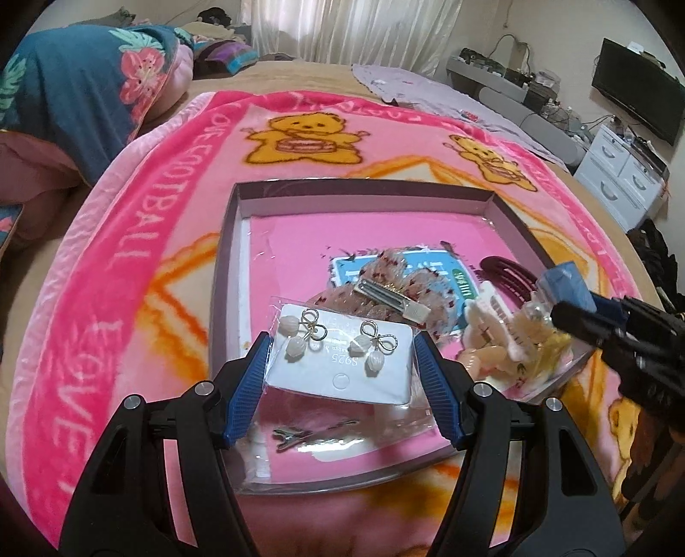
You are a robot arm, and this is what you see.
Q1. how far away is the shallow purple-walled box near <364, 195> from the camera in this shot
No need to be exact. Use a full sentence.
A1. The camera is separated from the shallow purple-walled box near <364, 195> by 10 inches.

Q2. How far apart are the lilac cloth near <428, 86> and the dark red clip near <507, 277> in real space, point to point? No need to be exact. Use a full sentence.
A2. Measured point to point, the lilac cloth near <428, 86> and the dark red clip near <507, 277> are 51 inches apart.

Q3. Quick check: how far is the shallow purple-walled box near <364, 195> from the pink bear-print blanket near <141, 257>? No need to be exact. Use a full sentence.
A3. The distance from the shallow purple-walled box near <364, 195> to the pink bear-print blanket near <141, 257> is 9 inches.

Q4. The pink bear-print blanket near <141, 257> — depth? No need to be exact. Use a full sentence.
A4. The pink bear-print blanket near <141, 257> is at a depth of 8 inches.

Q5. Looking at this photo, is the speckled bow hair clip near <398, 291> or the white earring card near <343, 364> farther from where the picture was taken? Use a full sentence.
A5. Of the speckled bow hair clip near <398, 291> and the white earring card near <343, 364>, the one sitting further away is the speckled bow hair clip.

